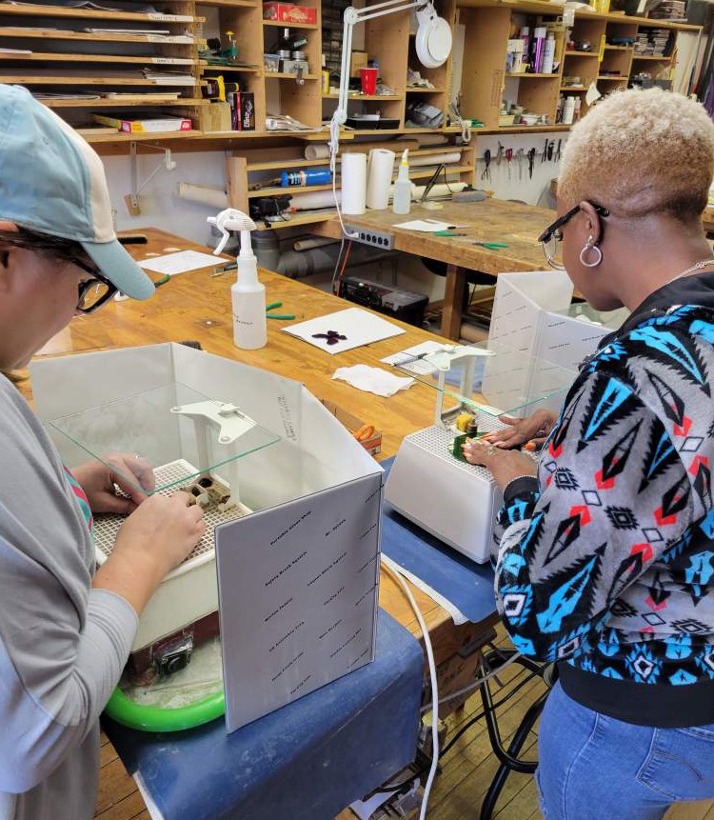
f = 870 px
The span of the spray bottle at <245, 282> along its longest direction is 0.29 m.
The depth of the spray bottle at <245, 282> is 1.76 m.
